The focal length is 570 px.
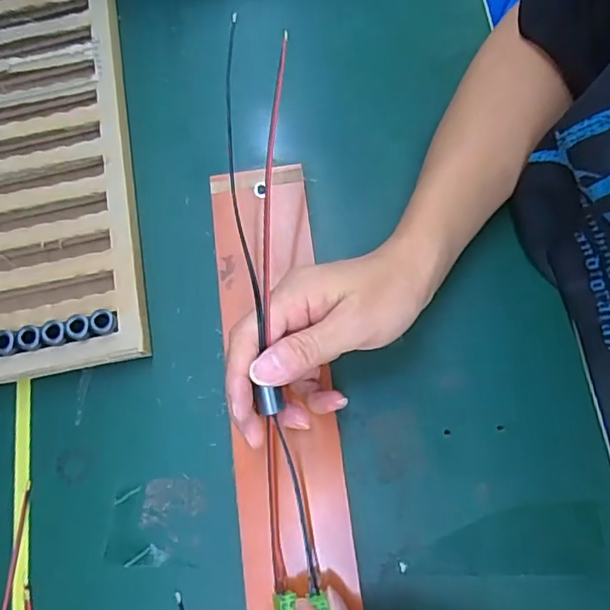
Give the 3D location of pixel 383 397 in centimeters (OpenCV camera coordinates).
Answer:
(5.2, 6.2, 39.8)

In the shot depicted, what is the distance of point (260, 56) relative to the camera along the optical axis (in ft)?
1.50

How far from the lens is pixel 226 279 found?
41.1 centimetres

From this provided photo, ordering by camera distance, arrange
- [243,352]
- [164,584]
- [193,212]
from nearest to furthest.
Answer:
[243,352], [164,584], [193,212]

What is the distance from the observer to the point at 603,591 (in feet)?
1.21

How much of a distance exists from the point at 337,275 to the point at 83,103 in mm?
261

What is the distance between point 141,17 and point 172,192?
0.17 metres

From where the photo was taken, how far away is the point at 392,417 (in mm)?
396

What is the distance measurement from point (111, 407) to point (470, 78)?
1.102ft

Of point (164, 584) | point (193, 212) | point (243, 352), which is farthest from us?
point (193, 212)

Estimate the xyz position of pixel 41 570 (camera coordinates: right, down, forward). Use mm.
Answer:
(-175, 175, 378)

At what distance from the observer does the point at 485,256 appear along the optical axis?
40.5 cm

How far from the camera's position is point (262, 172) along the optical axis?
0.43 metres

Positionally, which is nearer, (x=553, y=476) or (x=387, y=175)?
(x=553, y=476)

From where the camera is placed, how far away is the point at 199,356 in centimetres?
40.9

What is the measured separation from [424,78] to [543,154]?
0.14 m

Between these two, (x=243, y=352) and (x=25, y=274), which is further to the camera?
(x=25, y=274)

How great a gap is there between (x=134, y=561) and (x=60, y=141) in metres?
0.32

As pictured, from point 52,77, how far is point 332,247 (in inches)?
10.40

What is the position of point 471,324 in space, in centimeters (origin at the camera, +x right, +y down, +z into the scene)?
(11.6, 1.2, 40.9)

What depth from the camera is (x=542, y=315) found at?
1.350ft

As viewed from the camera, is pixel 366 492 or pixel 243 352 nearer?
pixel 243 352

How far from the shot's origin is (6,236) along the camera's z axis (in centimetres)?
40.3
